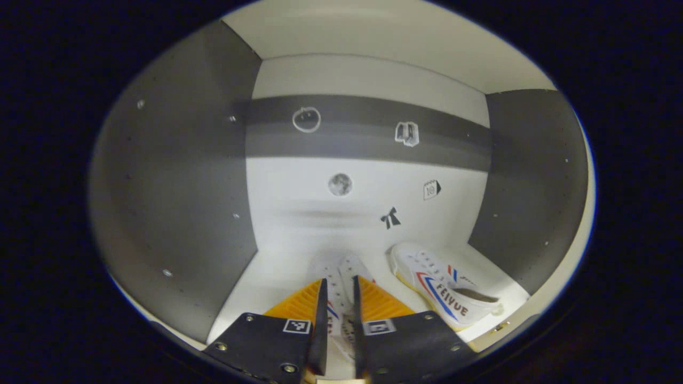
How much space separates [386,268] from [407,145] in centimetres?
26.5

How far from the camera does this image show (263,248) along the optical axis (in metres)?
0.320

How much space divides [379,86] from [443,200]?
28.4cm

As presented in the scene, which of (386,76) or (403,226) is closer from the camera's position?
(386,76)

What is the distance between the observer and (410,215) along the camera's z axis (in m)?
0.319

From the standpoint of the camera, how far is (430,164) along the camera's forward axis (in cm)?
28.5

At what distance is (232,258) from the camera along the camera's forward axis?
0.210 meters

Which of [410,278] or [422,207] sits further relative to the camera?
[422,207]

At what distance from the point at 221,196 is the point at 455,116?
17.40 inches

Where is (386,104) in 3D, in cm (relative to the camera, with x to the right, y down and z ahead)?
(7.6, -17.0, 24.3)

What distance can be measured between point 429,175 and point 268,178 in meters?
0.294

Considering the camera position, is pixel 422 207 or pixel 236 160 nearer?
pixel 236 160

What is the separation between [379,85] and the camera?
0.230 meters

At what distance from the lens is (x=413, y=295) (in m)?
0.214

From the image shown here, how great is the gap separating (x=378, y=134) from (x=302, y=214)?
0.678ft

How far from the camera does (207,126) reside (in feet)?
0.461

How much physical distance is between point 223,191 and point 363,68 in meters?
0.319

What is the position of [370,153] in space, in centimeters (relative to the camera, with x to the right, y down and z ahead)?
(4.8, -7.5, 27.1)

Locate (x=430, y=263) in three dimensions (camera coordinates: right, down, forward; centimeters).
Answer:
(14.6, 13.0, 22.9)

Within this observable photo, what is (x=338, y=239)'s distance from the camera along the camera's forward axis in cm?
32.4

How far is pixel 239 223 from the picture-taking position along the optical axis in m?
0.245
